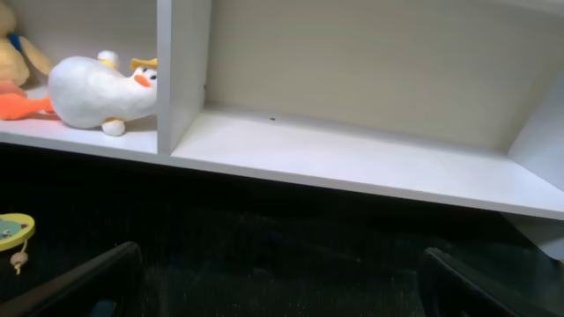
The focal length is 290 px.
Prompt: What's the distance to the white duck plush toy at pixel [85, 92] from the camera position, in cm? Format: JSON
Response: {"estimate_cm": 30.1}

